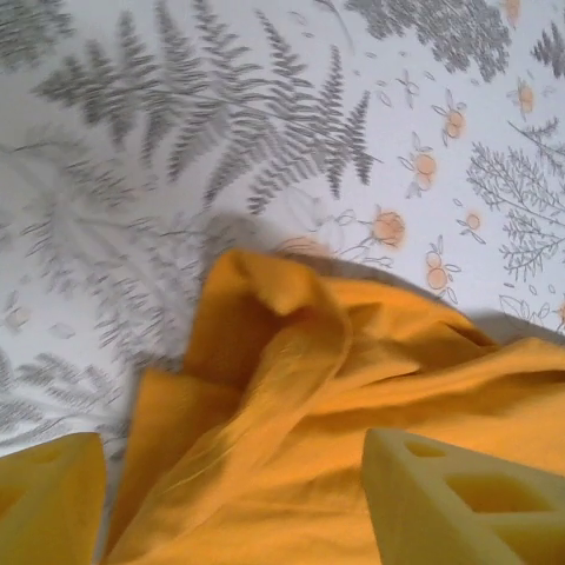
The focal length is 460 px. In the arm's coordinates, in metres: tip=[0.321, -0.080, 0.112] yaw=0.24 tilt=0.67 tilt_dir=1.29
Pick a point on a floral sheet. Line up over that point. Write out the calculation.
Floral sheet: at (58, 159)
Where the gripper would land: (147, 397)
Error right in the image ≈ -0.035 m
Error up in the image ≈ 0.094 m
Image right, in the arm's axes = (cos(yaw), sin(yaw)) = (cos(0.24), sin(0.24)) = (0.971, 0.238)
Image up, in the arm's axes = (-sin(yaw), cos(yaw)) = (-0.238, 0.971)
Move = error right * image right + error up * image up = -0.035 * (0.971, 0.238) + 0.094 * (-0.238, 0.971) = (-0.056, 0.083) m
Target = tip + move = (0.321, -0.080) + (-0.056, 0.083) = (0.265, 0.003) m
Distance to move = sqrt((-0.056)^2 + 0.083^2) = 0.100 m
Lined up before moving (within 0.02 m)? 0.100 >= 0.02, so no
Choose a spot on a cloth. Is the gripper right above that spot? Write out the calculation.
Cloth: at (246, 447)
Where the gripper would land: (147, 397)
Error right in the image ≈ 0.026 m
Error up in the image ≈ -0.013 m
Image right, in the arm's axes = (cos(yaw), sin(yaw)) = (cos(0.24), sin(0.24)) = (0.971, 0.238)
Image up, in the arm's axes = (-sin(yaw), cos(yaw)) = (-0.238, 0.971)
Move = error right * image right + error up * image up = 0.026 * (0.971, 0.238) + (-0.013) * (-0.238, 0.971) = (0.028, -0.006) m
Target = tip + move = (0.321, -0.080) + (0.028, -0.006) = (0.349, -0.086) m
Distance to move = sqrt(0.028^2 + (-0.006)^2) = 0.029 m
Lined up (within 0.02 m)? 0.029 >= 0.02, so no
